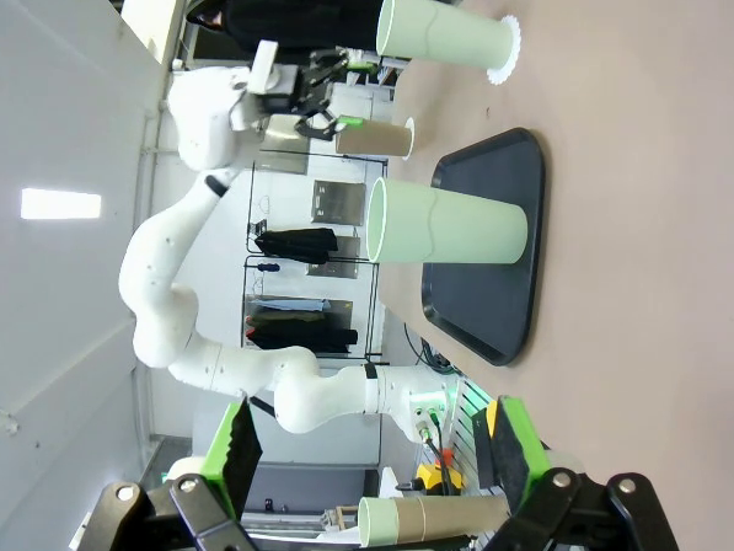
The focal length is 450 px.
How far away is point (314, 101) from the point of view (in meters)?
0.633

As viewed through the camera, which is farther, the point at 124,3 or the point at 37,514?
the point at 124,3

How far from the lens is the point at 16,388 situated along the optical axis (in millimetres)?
1899

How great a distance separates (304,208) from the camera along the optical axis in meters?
4.290

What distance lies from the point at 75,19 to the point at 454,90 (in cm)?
275.0

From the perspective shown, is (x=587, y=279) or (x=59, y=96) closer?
(x=587, y=279)

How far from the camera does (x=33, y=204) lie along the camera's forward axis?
6.747 feet

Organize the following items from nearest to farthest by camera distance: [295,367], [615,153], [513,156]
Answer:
[615,153]
[513,156]
[295,367]

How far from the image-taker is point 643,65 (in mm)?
270

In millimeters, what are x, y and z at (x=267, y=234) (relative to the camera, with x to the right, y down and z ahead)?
(-911, -378, 4010)

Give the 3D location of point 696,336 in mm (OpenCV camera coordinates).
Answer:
(207, 37, 225)

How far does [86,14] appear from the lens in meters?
2.167

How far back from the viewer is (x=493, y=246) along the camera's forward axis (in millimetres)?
447

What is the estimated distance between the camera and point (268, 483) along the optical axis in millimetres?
4558

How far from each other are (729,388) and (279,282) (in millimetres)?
4163

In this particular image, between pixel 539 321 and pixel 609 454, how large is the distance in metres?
0.159

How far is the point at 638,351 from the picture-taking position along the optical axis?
0.913 ft

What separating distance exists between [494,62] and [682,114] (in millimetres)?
316

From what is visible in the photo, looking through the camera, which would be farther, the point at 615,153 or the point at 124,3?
the point at 124,3

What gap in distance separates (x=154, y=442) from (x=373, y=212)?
460.7 cm

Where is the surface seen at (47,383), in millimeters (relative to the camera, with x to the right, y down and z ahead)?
(-2022, 669, 2258)

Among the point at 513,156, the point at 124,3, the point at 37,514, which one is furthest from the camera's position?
the point at 124,3

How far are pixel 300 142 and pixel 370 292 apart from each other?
163.0 centimetres
